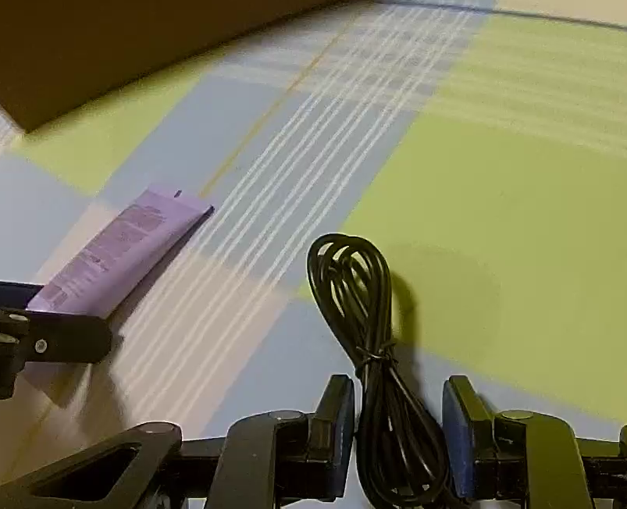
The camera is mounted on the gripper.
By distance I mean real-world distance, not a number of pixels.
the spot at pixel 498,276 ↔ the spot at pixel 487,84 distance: 9.7 cm
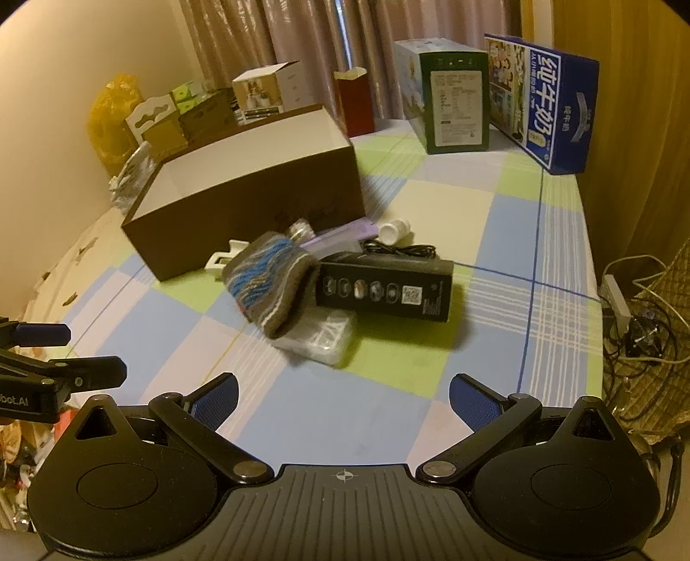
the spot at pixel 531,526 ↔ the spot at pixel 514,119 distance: 69.9 cm
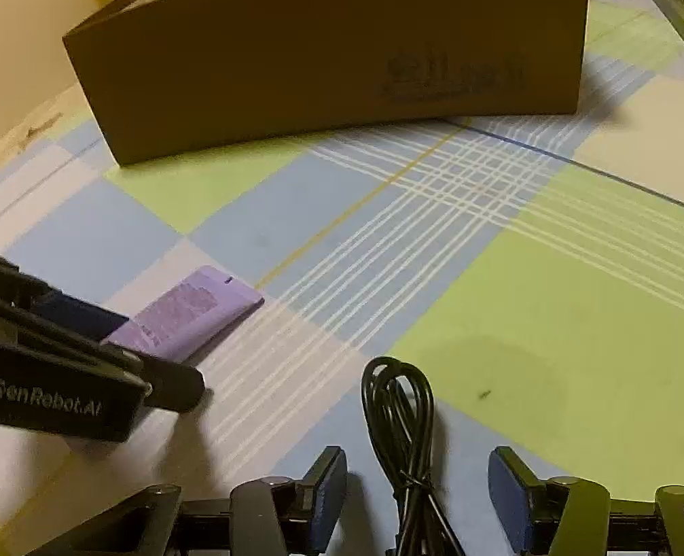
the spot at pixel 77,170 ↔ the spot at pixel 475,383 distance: 37.2 cm
